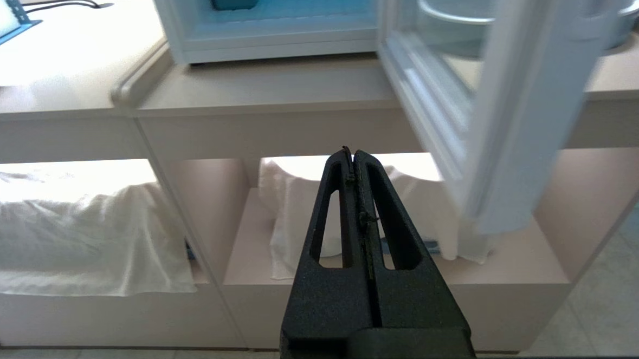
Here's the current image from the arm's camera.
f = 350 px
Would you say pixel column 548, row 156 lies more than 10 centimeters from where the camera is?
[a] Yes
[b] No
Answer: a
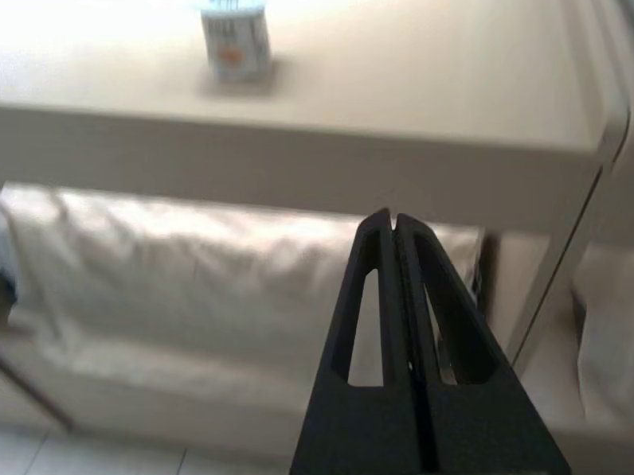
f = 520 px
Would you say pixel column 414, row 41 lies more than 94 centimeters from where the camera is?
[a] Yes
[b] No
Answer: b
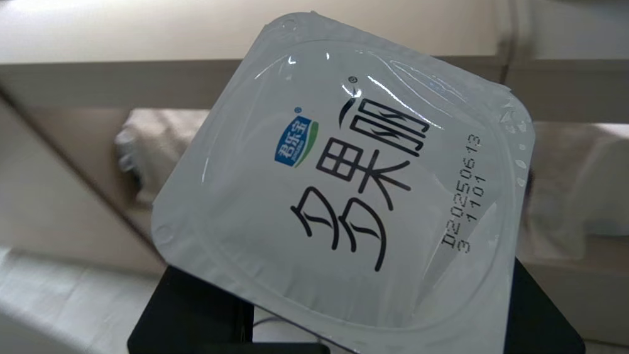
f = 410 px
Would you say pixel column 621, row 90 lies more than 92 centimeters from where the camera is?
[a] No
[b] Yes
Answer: a
